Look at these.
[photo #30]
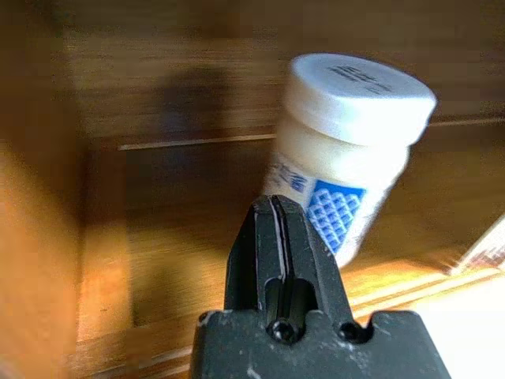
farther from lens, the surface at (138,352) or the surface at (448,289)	The surface at (448,289)
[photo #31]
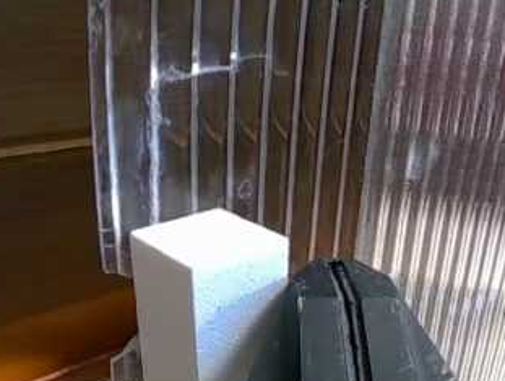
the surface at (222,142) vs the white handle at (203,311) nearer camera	The white handle at (203,311)
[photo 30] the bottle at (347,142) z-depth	4.6 inches
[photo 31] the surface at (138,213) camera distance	4.5 inches
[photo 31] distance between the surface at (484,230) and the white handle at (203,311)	4.3 inches
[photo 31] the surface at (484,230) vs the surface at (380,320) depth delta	3.5 inches
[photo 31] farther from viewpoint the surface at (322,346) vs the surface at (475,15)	The surface at (475,15)
